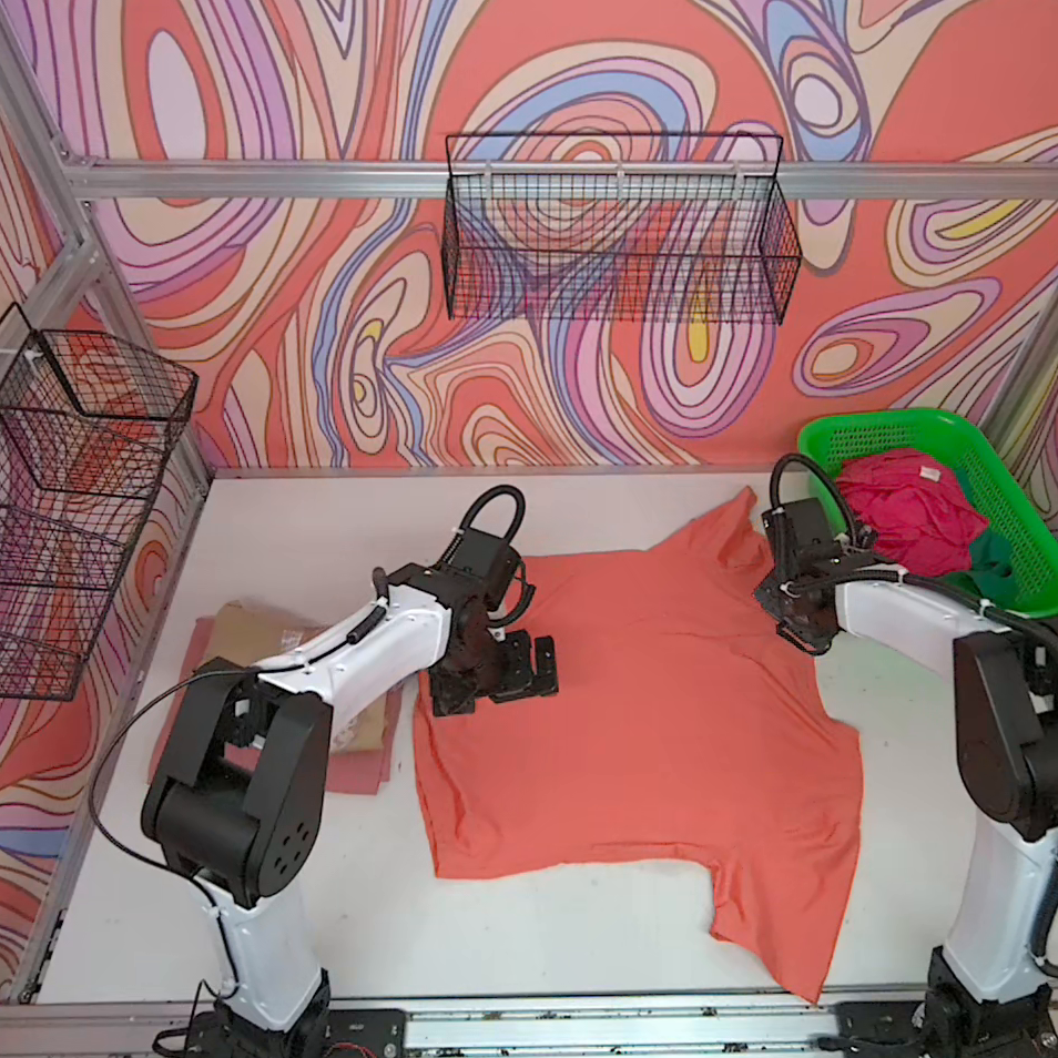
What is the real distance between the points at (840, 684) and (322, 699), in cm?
70.4
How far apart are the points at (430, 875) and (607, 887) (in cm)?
18.5
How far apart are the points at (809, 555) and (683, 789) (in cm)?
29.6
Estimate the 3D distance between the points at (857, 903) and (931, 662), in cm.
34.5
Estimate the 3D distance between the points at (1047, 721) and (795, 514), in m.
0.33
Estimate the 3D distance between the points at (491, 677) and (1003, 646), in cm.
46.0
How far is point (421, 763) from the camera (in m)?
0.93
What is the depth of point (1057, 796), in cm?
54.1
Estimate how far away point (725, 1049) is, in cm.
76.2
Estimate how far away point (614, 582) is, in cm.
109.9
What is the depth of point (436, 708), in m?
0.87
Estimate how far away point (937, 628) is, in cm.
61.1
